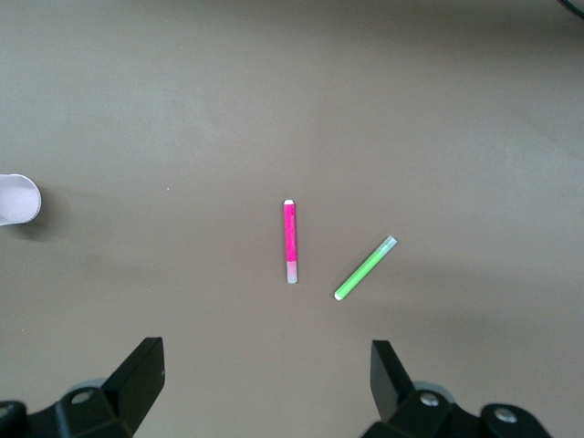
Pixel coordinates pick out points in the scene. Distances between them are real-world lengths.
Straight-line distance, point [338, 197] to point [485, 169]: 9.1 inches.
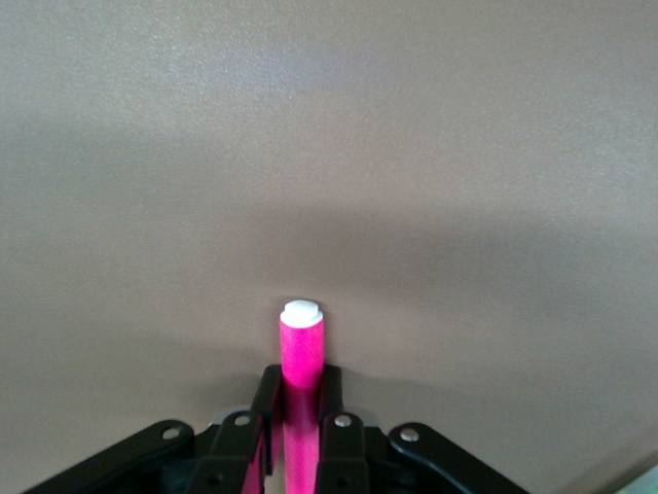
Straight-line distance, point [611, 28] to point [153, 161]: 6.3 inches.
